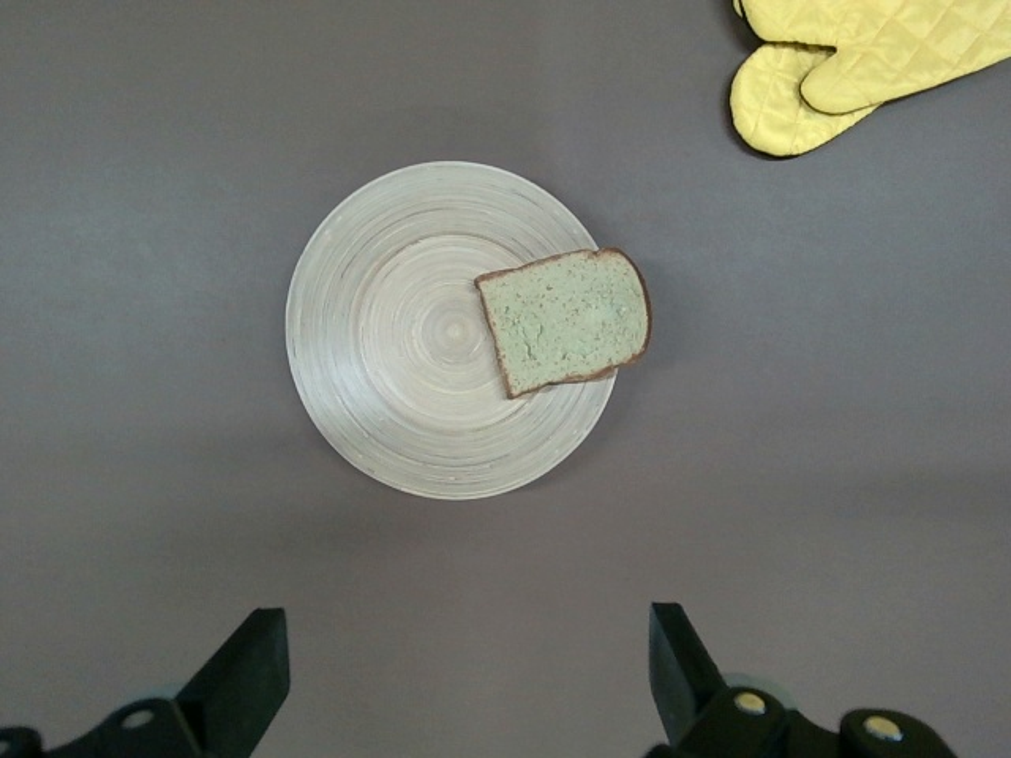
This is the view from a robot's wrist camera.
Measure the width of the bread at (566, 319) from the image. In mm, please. Roughly 143 mm.
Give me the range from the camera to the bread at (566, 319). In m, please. Roughly 0.533 m.
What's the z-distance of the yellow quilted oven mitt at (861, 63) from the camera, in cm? Roughly 51.7 cm.
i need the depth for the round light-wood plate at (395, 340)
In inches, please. Roughly 22.9 in.
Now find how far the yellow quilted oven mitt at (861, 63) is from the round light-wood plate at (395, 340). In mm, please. Roughly 473 mm.
